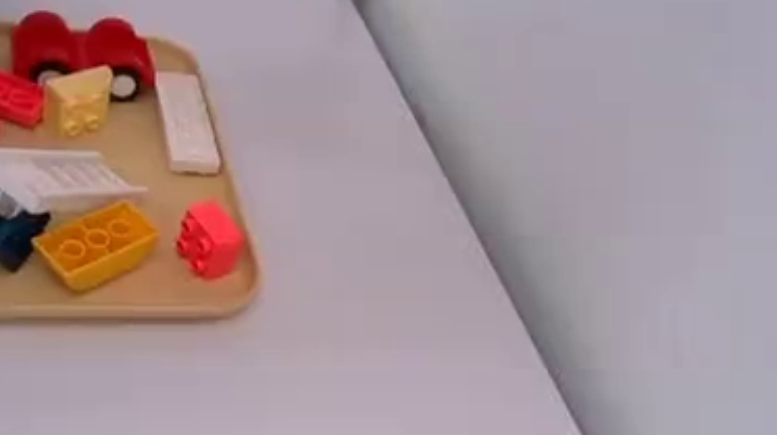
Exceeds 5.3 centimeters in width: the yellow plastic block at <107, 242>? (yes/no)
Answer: no
